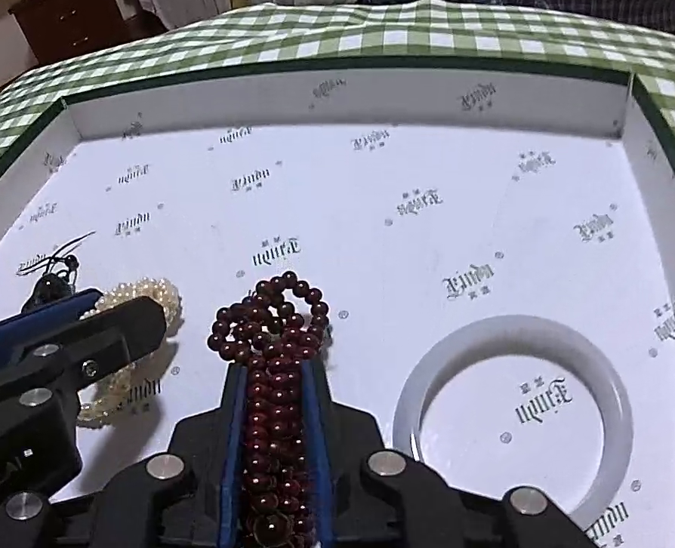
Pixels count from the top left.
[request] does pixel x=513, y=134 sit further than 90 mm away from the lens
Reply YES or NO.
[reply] YES
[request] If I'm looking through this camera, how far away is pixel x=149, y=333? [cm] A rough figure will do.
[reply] 14 cm
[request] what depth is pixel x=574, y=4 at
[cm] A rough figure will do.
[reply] 54 cm
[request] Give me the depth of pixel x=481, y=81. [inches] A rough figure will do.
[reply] 8 in
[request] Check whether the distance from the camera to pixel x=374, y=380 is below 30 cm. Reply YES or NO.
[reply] YES
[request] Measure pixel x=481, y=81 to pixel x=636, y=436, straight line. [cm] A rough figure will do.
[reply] 16 cm
